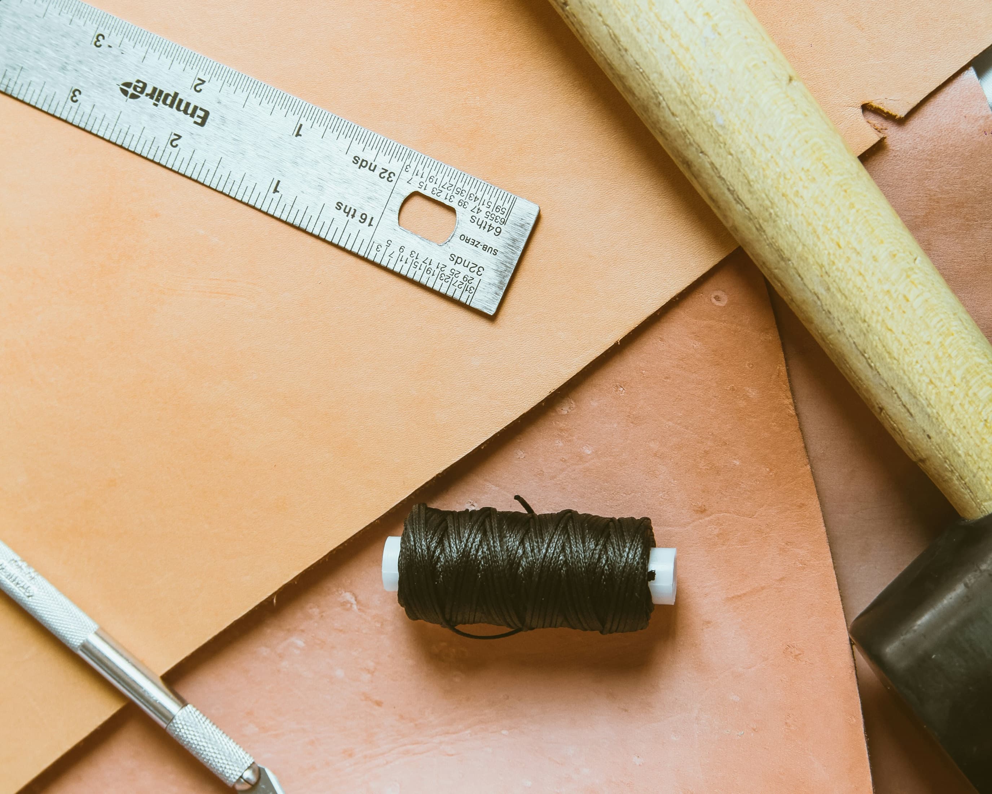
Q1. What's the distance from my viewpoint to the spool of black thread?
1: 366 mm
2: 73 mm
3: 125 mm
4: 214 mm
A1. 4

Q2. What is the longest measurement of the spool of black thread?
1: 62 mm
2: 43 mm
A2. 1

